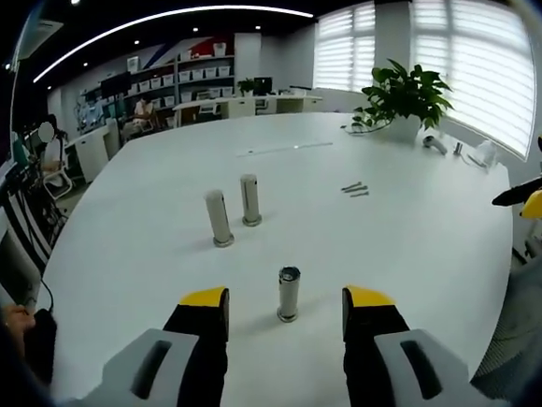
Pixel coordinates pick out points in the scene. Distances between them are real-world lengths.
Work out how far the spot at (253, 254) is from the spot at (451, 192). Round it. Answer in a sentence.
The spot at (253, 254) and the spot at (451, 192) sit about 19 inches from each other.

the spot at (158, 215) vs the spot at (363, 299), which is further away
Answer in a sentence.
Of the spot at (158, 215) and the spot at (363, 299), the more remote from the camera is the spot at (158, 215).

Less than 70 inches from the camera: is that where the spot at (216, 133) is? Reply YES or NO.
YES.

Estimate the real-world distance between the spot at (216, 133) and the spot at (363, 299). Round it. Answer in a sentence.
From the spot at (216, 133) to the spot at (363, 299) it is 29 inches.

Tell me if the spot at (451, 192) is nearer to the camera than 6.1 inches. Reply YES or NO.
NO.

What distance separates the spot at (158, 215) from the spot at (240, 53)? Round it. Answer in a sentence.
The direct distance between the spot at (158, 215) and the spot at (240, 53) works out to 212 inches.

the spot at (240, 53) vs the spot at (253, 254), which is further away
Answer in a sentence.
Ranking the spot at (240, 53) and the spot at (253, 254) by depth, the farther comes out as the spot at (240, 53).

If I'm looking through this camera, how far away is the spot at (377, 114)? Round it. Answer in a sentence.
The spot at (377, 114) has a depth from the camera of 25 inches.

